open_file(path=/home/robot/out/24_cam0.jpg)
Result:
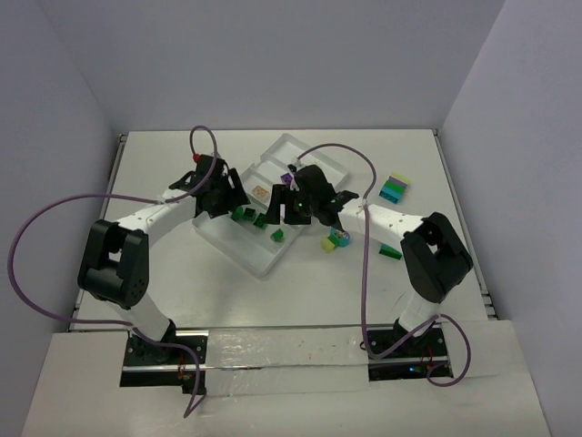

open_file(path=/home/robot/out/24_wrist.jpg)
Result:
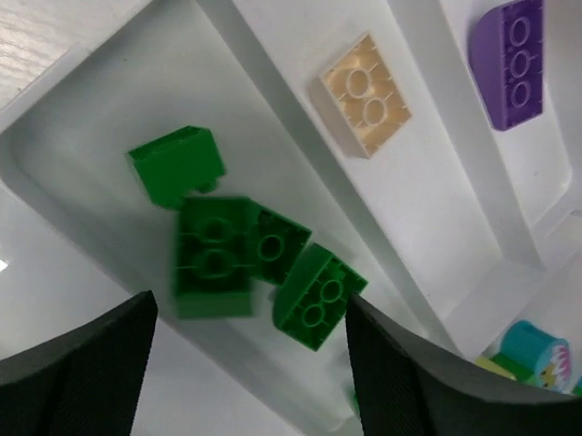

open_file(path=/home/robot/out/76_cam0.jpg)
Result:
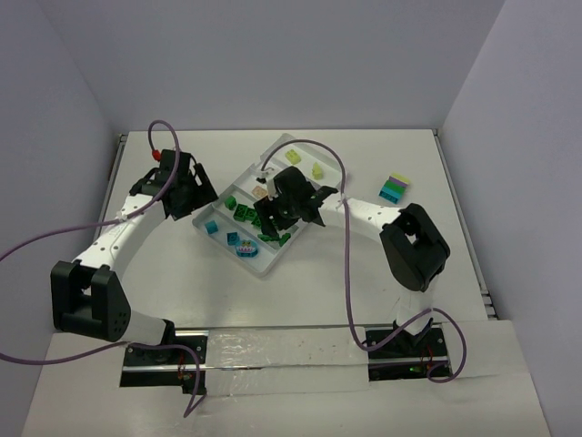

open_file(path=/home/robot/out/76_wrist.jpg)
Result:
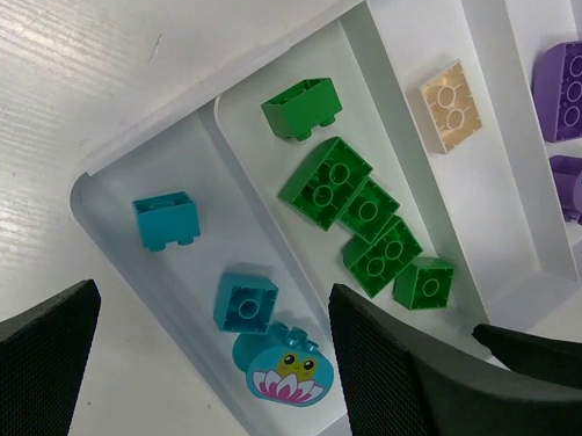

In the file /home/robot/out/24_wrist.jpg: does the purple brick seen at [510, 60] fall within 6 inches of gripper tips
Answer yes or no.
No.
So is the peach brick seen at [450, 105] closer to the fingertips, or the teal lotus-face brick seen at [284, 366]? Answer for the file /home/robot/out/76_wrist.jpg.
teal lotus-face brick
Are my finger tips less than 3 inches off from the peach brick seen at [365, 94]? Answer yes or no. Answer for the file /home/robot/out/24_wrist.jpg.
No.
